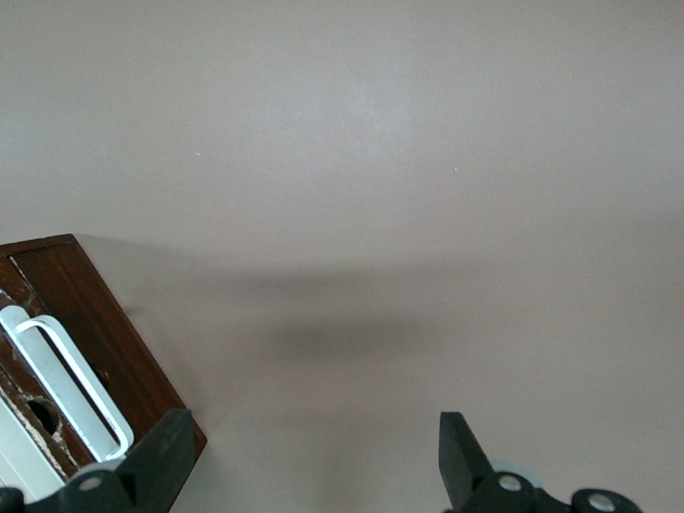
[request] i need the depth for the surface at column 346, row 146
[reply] It's 21.1in away.
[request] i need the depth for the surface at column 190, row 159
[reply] It's 21.3in away.
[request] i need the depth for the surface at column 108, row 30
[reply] It's 20.0in away.
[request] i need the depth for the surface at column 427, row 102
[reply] It's 20.6in away.
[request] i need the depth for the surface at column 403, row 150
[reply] It's 21.1in away.
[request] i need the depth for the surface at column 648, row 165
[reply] It's 21.1in away.
